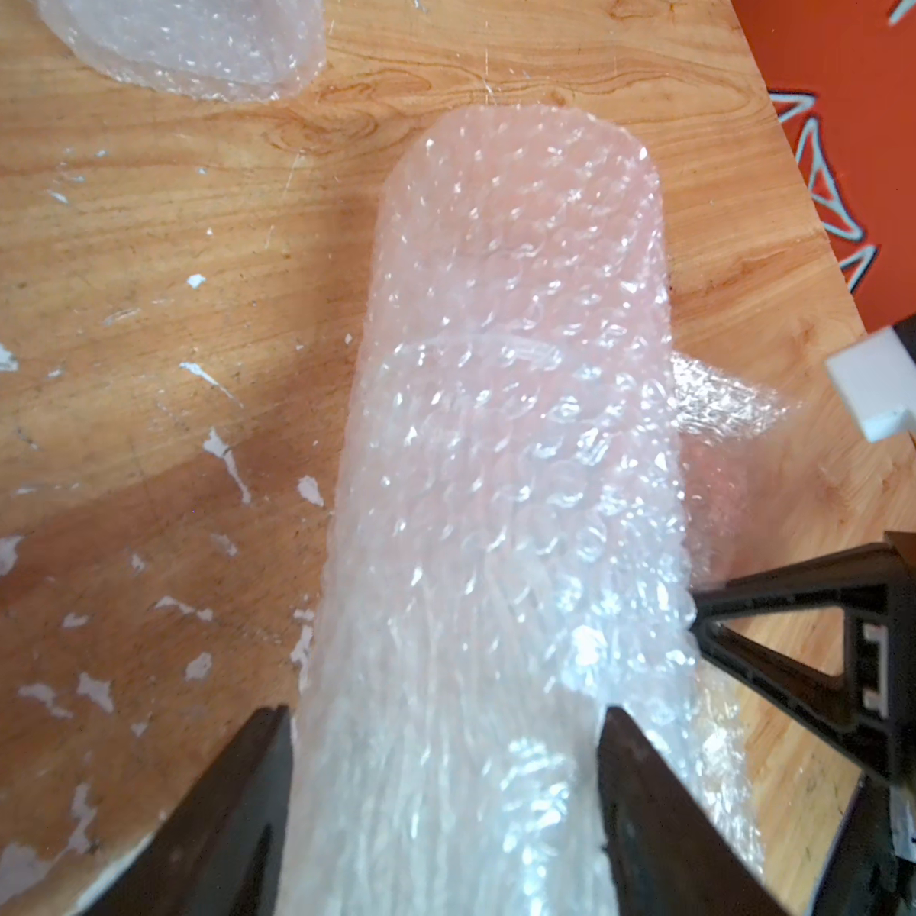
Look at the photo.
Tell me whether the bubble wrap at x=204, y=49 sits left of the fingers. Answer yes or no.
yes
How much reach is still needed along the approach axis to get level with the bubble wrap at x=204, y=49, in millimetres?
About 137 millimetres, forward only.
